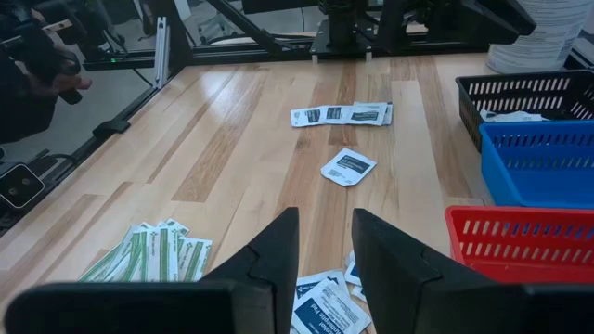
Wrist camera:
For the fingertips to meet the red basket at (524, 245), what sideways, vertical and forward/back shift is required? No need to be exact. right 17 cm, down 8 cm, forward 10 cm
Give the distance from the end effector fingertips to the white packet at (349, 166). No need to be exact. approx. 26 cm
